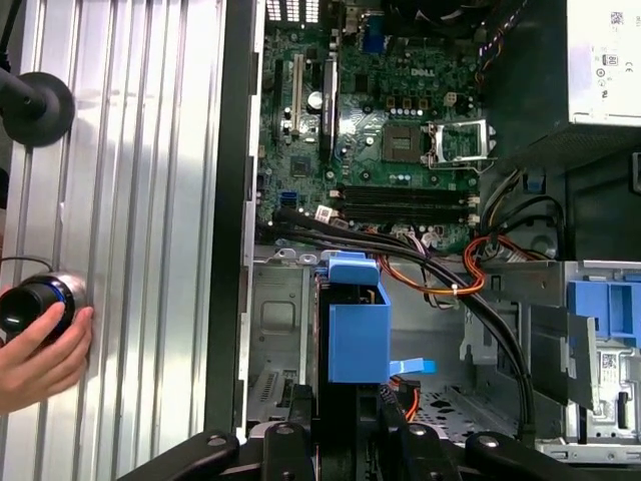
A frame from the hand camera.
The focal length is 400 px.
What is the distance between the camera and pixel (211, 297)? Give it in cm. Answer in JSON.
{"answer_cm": 26.0}
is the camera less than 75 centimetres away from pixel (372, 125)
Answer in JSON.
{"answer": true}
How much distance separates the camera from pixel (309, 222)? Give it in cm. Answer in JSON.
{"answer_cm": 35.5}
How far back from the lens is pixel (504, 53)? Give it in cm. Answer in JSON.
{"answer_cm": 40.0}
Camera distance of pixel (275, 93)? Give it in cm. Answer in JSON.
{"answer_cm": 43.0}
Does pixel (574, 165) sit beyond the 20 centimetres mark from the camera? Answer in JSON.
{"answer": true}
